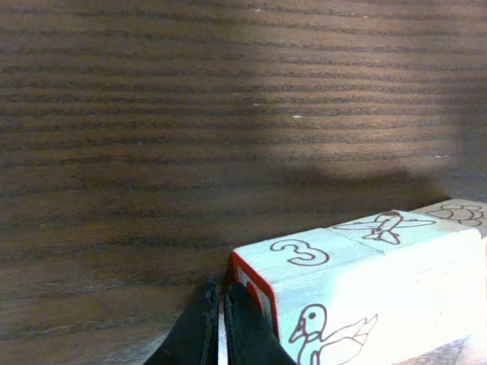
* **TCP advance needed to reach the plane block:** 1.2 cm
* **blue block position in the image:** not found
